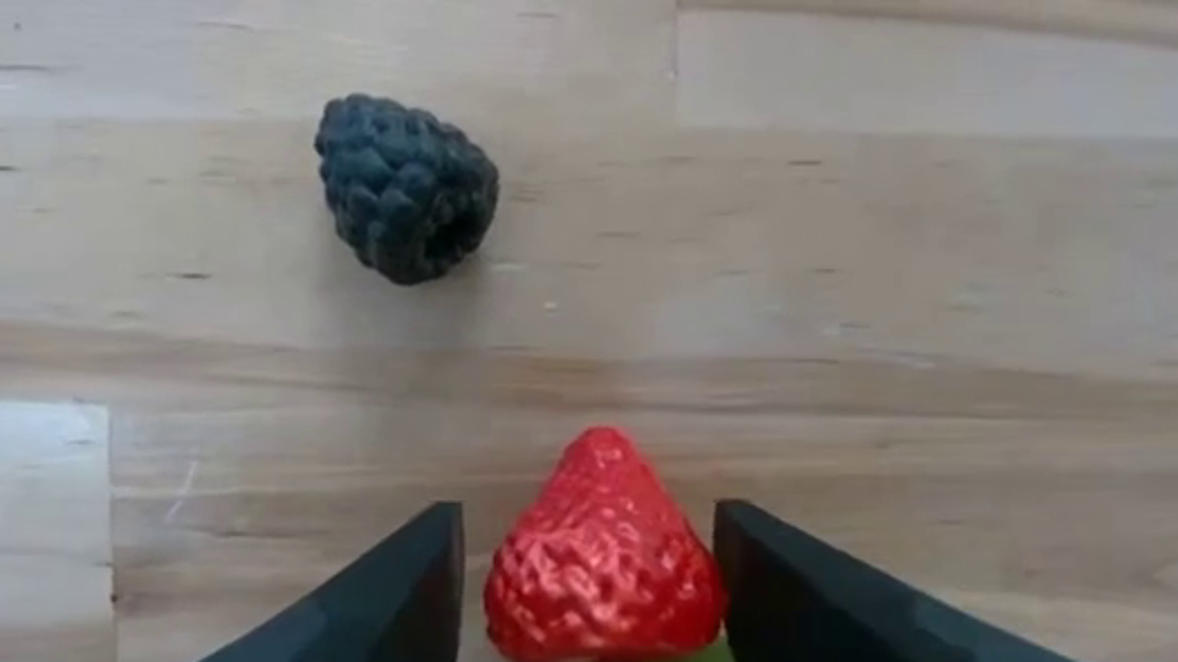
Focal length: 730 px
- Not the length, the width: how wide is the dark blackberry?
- approximately 2.7 cm
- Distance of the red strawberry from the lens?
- approximately 9.4 cm
